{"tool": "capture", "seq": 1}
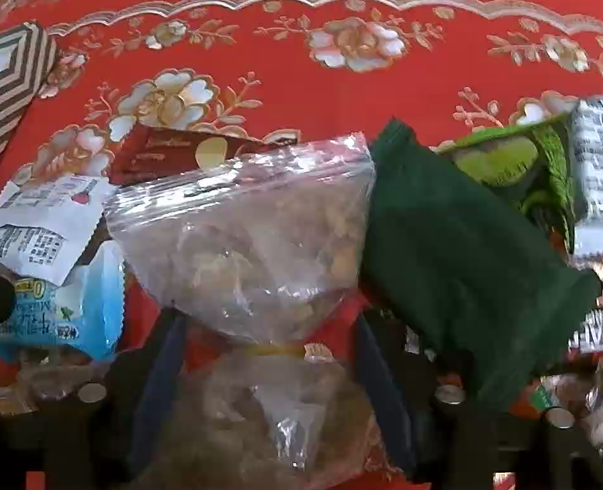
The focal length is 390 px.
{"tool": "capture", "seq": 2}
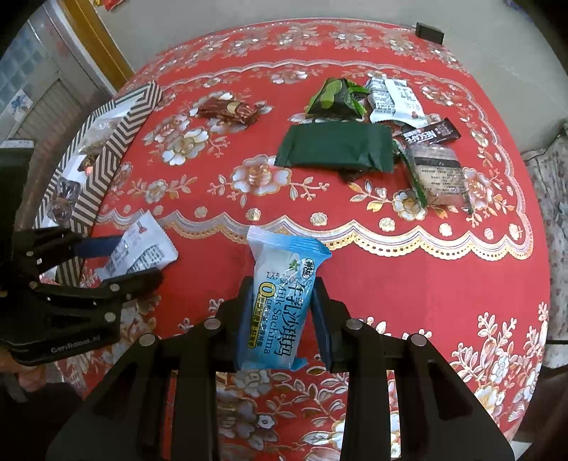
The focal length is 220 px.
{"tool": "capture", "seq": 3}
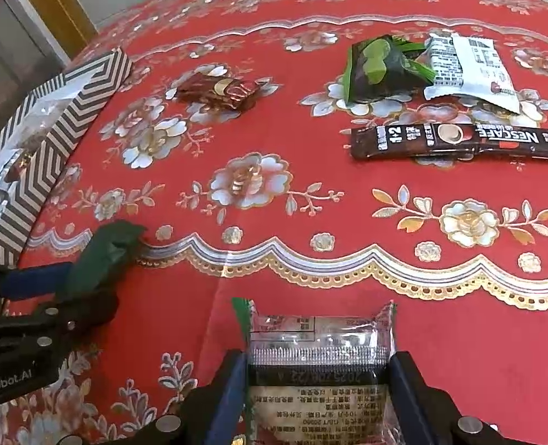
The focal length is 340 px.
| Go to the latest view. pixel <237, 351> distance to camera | 106 millimetres. |
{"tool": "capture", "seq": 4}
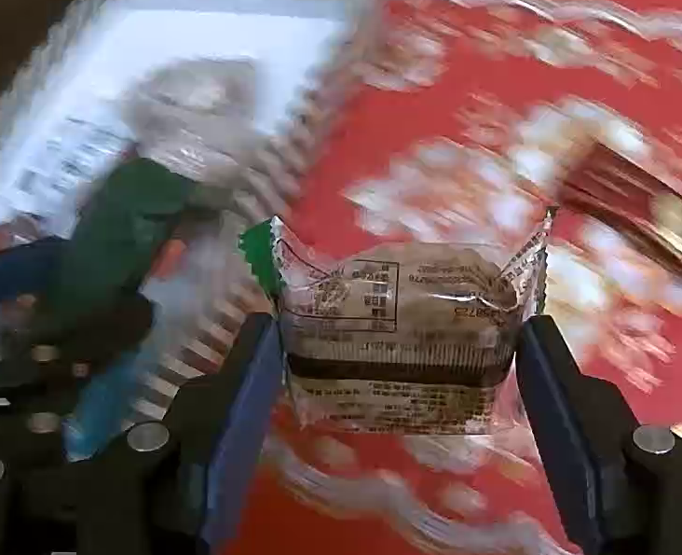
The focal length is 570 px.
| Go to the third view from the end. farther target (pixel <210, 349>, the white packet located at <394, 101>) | The white packet located at <394, 101>. |
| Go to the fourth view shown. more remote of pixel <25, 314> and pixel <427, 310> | Pixel <25, 314>. |
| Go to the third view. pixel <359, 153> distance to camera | 184 millimetres. |
